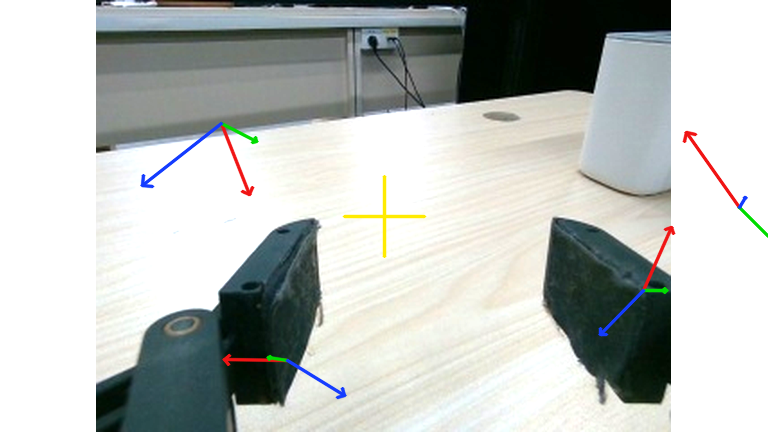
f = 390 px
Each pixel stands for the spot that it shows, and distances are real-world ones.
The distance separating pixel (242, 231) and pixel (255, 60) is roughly 134.7 centimetres.
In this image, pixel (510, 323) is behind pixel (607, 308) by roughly 10.9 centimetres.
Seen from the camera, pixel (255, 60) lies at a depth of 142.0 centimetres.
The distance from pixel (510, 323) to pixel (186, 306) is 15.7 centimetres.
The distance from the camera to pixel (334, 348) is 17.1 centimetres.
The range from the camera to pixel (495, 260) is 22.6 centimetres.
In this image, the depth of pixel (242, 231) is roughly 25.6 centimetres.
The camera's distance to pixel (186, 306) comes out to 19.4 centimetres.
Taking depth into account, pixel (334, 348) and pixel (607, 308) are 12.3 centimetres apart.
